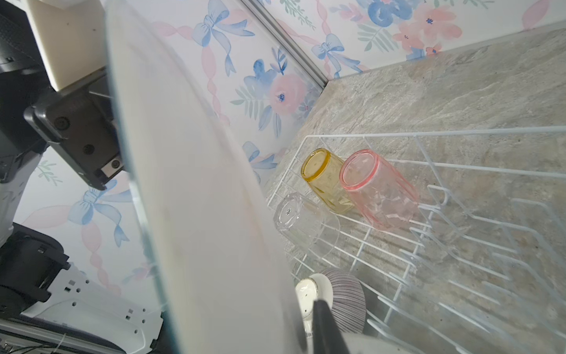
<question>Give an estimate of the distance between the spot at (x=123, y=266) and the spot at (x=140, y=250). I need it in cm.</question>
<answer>Approximately 5.6 cm</answer>
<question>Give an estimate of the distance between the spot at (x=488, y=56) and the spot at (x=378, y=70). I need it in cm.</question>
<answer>Approximately 27.4 cm</answer>
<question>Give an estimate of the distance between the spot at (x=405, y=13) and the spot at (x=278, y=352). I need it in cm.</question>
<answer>Approximately 62.9 cm</answer>
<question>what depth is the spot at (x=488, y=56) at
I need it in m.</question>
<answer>Approximately 0.421 m</answer>
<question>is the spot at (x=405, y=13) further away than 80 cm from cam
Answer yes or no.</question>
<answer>No</answer>
